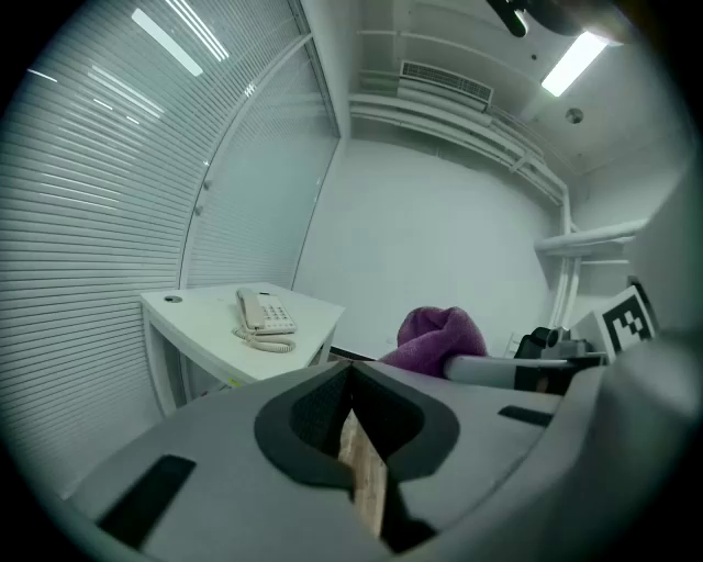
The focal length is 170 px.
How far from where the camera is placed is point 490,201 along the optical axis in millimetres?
1595

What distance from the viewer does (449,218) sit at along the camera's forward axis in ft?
5.360

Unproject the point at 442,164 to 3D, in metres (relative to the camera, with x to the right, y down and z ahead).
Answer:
(1.055, -1.399, 1.626)

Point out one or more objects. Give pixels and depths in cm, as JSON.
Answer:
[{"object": "table", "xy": [210, 324], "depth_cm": 38.0}, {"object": "telephone", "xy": [263, 314], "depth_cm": 44.8}]

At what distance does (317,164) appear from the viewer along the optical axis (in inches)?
52.27

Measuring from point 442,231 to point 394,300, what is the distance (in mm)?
915

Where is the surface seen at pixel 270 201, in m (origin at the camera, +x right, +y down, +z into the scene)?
(-0.535, -0.502, 0.937)

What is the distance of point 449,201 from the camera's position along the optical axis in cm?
162.8

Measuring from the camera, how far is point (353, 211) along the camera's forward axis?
168.9 centimetres

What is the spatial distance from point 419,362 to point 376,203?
5.890ft

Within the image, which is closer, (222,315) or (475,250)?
(222,315)

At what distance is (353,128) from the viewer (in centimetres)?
167.4

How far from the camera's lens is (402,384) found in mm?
73

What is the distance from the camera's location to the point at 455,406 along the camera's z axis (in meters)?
0.051

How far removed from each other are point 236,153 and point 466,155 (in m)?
2.480

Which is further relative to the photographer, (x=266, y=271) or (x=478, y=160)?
(x=478, y=160)

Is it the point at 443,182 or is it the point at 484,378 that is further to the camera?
the point at 443,182

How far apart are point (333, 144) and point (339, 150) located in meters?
0.129
